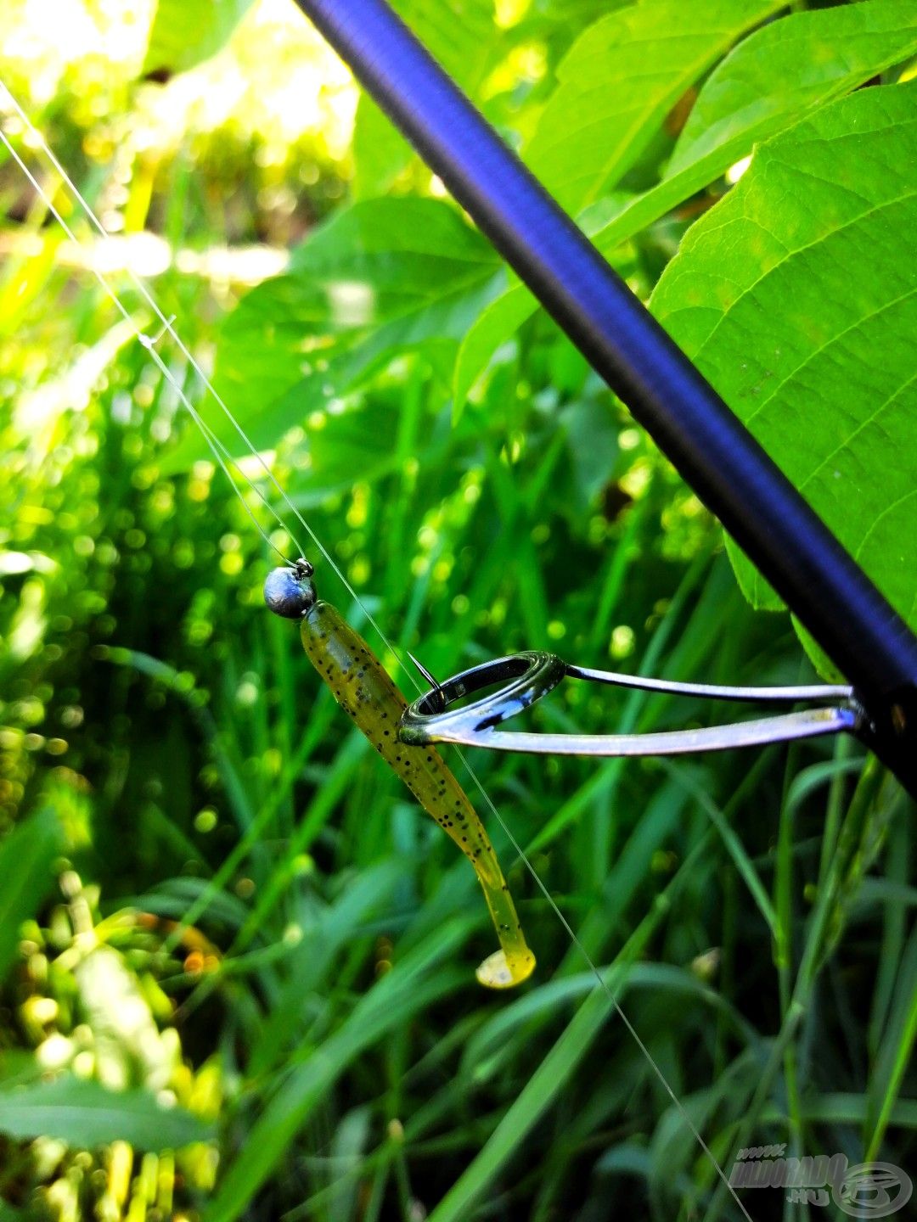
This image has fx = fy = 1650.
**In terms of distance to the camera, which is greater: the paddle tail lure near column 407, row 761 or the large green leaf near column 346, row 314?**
large green leaf

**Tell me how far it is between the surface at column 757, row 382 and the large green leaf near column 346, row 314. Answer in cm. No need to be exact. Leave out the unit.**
16

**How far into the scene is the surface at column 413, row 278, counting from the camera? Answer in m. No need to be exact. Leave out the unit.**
0.35

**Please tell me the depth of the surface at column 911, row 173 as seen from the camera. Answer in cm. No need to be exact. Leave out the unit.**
20

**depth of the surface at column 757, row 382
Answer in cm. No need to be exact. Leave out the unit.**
20

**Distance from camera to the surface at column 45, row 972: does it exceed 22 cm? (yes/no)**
yes

